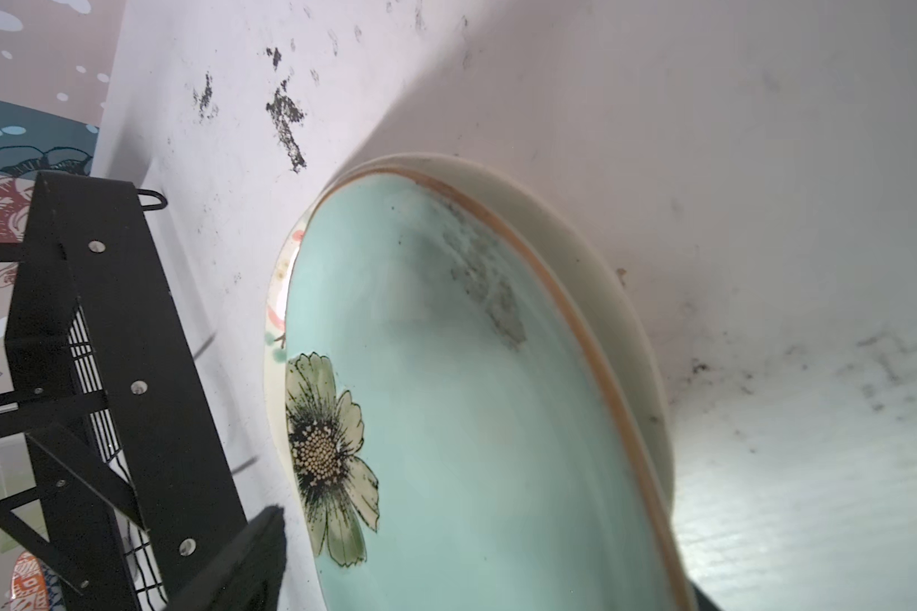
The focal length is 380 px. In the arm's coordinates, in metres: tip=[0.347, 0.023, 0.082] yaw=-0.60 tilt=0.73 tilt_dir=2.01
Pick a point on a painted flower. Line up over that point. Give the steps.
Painted flower: pixel (336, 478)
Spot straight below the gripper: (540, 429)
Gap right in the image ≈ -0.094 m
Gap up in the image ≈ -0.040 m
Image right, in the arm's axes = (cos(yaw), sin(yaw)) = (cos(-0.60), sin(-0.60)) = (0.825, -0.565)
Image up, in the arm's axes = (-sin(yaw), cos(yaw)) = (0.565, 0.825)
Move = gap right * image right + gap up * image up = -0.094 * (0.825, -0.565) + (-0.040) * (0.565, 0.825) = (-0.100, 0.020) m
Goal = tip + move = (0.347, 0.023) + (-0.100, 0.020) = (0.247, 0.043) m
Distance to move = sqrt((-0.100)^2 + 0.020^2) = 0.102 m
Lined up already (within 0.02 m)? 0.102 >= 0.02, so no
